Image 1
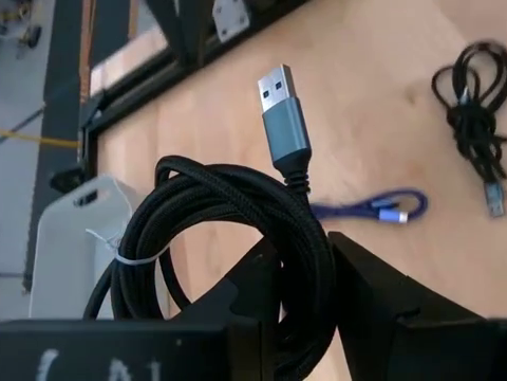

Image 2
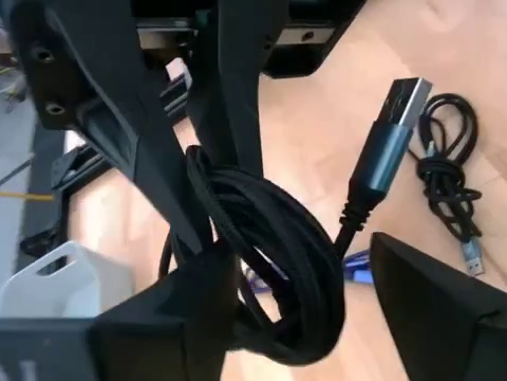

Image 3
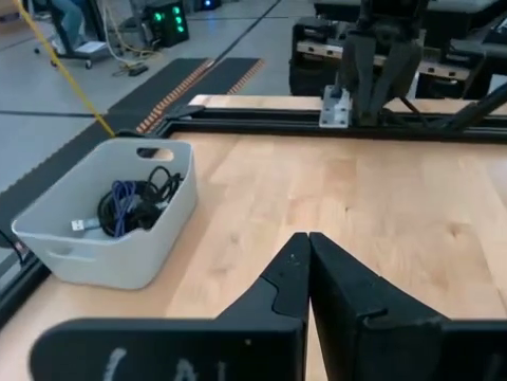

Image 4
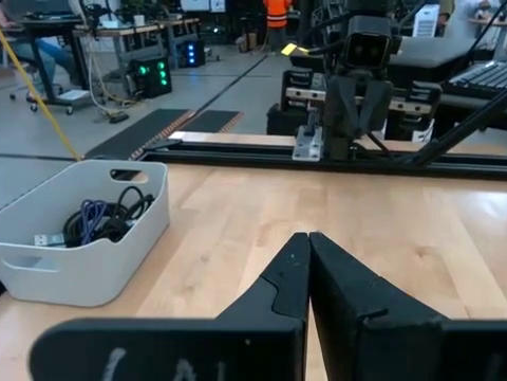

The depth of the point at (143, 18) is 194 inches.
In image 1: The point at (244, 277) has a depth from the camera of 3 inches.
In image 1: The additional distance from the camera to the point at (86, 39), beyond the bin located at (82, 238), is 89 inches.
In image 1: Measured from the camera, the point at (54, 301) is 17 inches away.
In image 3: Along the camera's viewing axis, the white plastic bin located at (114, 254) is 13 inches out.
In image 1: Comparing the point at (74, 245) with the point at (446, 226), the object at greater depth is the point at (74, 245).
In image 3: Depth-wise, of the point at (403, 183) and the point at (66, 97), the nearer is the point at (403, 183).
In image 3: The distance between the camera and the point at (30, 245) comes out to 14 inches.
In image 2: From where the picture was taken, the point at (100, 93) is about 4 inches away.
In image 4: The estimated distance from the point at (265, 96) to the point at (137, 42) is 75 inches.
